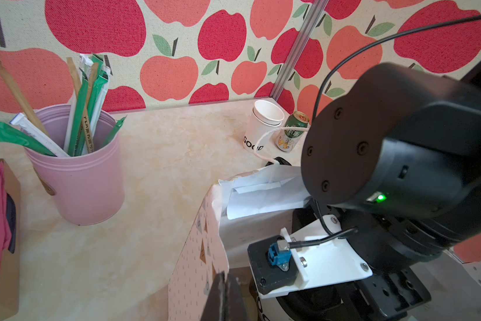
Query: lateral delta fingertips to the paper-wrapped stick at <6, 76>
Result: It's 243 millimetres left.
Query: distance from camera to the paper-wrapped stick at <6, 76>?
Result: The camera is 220 millimetres from the paper-wrapped stick at <6, 76>.
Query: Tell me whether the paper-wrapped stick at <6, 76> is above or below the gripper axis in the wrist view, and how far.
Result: Nudge it 77 millimetres up.
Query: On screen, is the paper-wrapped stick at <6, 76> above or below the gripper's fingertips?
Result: In the image, the paper-wrapped stick at <6, 76> is above the gripper's fingertips.
